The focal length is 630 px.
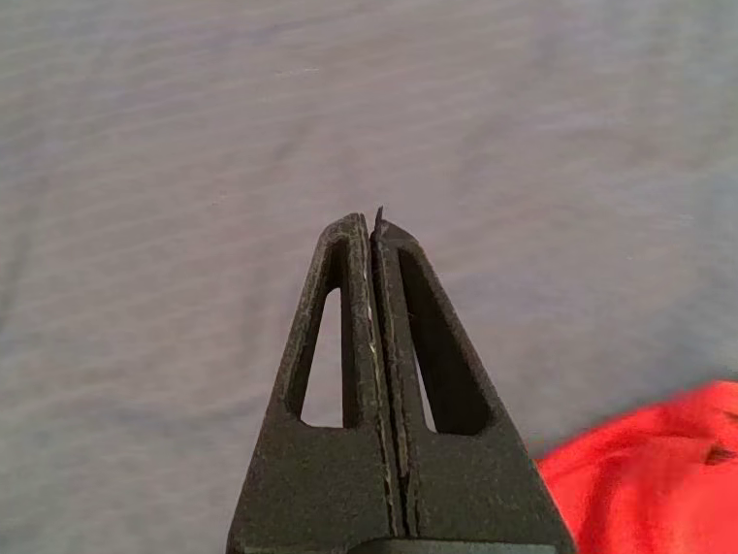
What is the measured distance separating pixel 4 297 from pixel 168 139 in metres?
0.066

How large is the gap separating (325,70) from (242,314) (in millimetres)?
84

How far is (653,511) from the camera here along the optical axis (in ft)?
0.595

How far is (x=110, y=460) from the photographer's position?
0.546 feet

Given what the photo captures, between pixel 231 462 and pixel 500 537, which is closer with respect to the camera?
pixel 500 537

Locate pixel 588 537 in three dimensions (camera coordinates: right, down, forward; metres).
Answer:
(0.060, 0.072, 0.180)

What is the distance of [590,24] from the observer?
0.739 ft

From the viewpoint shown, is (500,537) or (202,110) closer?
(500,537)

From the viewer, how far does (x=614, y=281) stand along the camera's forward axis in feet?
0.668

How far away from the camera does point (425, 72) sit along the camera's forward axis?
20.9 cm

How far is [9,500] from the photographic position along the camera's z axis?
0.157 metres

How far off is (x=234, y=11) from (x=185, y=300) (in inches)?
3.81

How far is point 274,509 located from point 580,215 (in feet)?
0.532

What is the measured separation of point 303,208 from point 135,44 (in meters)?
0.075

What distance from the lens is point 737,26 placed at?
0.779ft

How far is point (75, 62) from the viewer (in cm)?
18.5

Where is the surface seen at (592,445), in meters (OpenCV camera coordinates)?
(0.064, 0.049, 0.190)

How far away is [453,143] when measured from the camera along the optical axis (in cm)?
20.5

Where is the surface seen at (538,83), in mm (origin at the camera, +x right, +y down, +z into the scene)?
(57, -65, 216)

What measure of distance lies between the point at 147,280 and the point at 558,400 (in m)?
0.128
